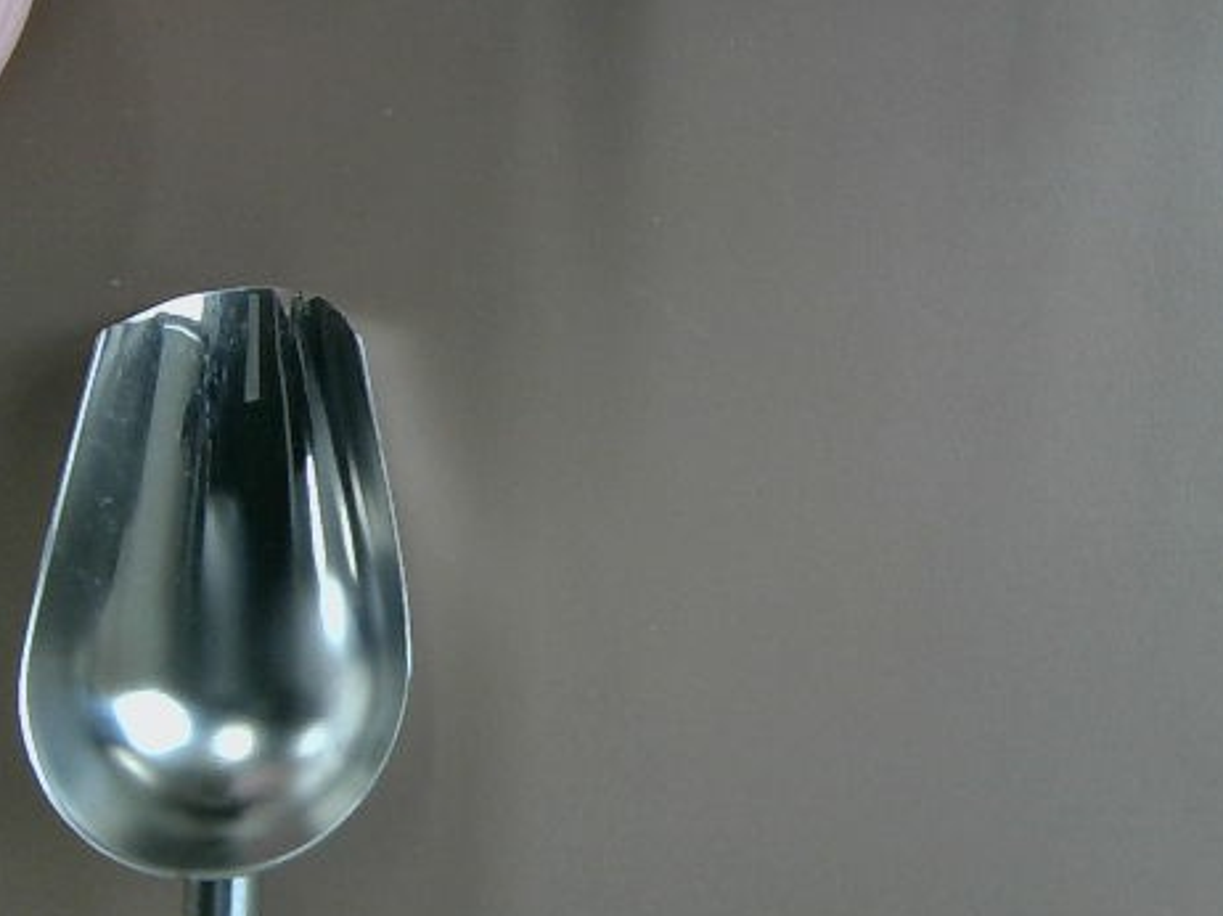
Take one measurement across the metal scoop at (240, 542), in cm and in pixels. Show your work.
Real size ≈ 14.9 cm
Opposite edges: (174, 874), (290, 295)
Apparent size = √((290 - 174)² + (874 - 295)²) = 591 px
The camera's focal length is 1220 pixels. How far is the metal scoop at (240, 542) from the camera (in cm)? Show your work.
Distance from the camera = focal length × real size / apparent size = 1220 × 14.9 / 591 = 30.8 cm
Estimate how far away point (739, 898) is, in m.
0.347
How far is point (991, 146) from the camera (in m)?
0.339
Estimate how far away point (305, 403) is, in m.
0.324
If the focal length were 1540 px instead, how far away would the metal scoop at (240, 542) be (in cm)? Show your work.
Distance from the camera = focal length × real size / apparent size = 1540 × 14.9 / 591 = 38.8 cm
